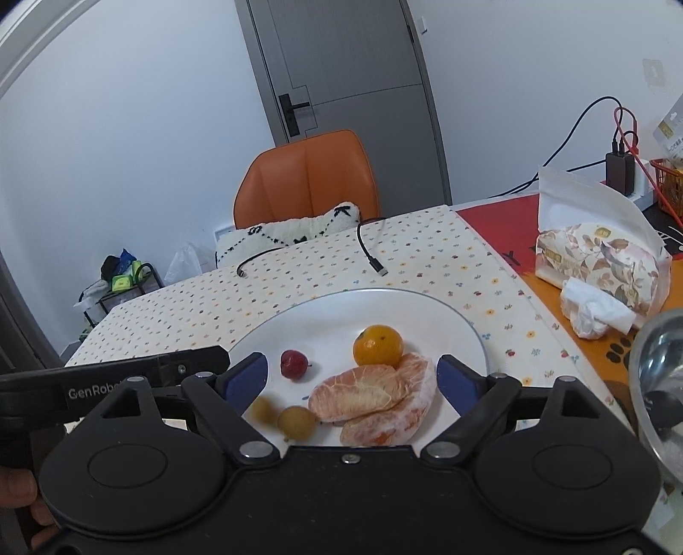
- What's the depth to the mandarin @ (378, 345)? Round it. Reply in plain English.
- The distance from the camera to the mandarin @ (378, 345) is 23 cm.
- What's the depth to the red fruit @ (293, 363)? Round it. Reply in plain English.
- The distance from the camera to the red fruit @ (293, 363) is 25 cm.
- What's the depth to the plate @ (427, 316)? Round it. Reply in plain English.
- The distance from the camera to the plate @ (427, 316) is 25 cm.
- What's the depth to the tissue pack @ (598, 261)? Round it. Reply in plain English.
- The distance from the camera to the tissue pack @ (598, 261) is 22 cm.
